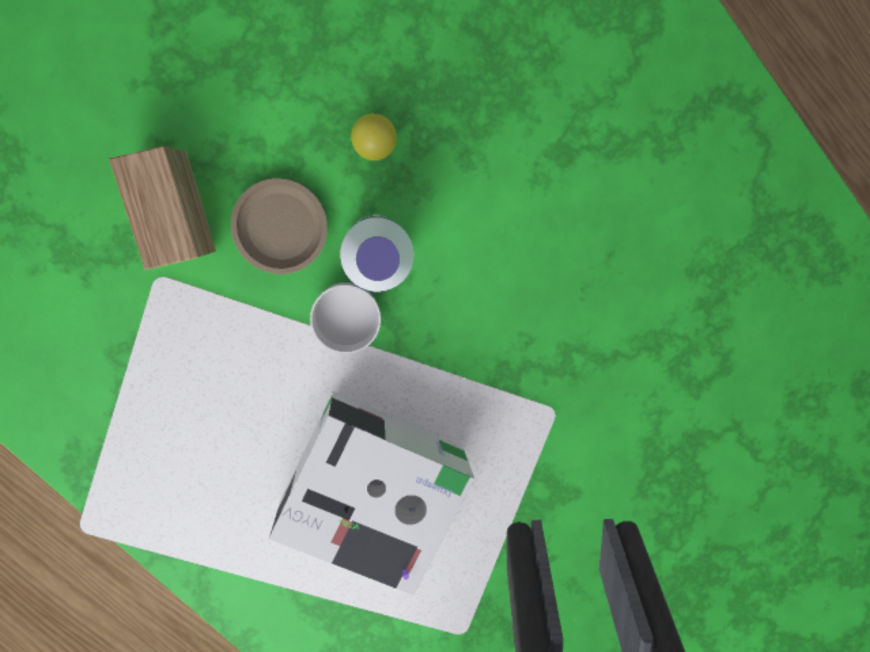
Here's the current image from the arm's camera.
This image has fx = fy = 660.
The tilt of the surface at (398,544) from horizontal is 0 degrees.
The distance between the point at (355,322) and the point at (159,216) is 18 centimetres.
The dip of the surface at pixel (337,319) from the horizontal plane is 0 degrees.
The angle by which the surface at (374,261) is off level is 0 degrees.
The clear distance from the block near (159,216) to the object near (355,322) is 9 centimetres.
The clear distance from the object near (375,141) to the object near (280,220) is 5 centimetres.
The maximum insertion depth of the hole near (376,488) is 2 centimetres.
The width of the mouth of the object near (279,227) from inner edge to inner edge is 7 centimetres.
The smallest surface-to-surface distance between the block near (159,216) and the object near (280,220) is 2 centimetres.
